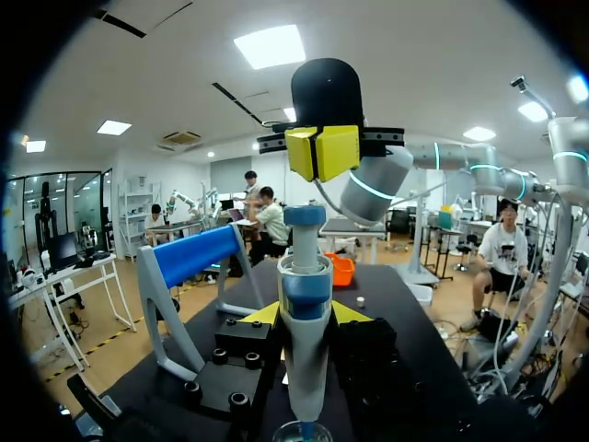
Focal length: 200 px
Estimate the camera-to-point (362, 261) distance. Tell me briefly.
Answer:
Its depth is about 3.00 metres.
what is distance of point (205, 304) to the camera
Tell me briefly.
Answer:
The camera is 1.88 metres from point (205, 304).
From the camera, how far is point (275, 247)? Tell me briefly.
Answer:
Approximately 2.74 metres.
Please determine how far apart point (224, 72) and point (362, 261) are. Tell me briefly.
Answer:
roughly 3.28 metres
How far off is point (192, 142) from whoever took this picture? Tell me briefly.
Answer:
3.72 metres.
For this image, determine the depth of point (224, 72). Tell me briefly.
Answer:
Roughly 1.53 metres.
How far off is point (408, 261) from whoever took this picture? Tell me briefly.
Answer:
The camera is 3.23 metres from point (408, 261).
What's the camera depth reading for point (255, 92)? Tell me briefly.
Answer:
The depth is 2.16 metres.
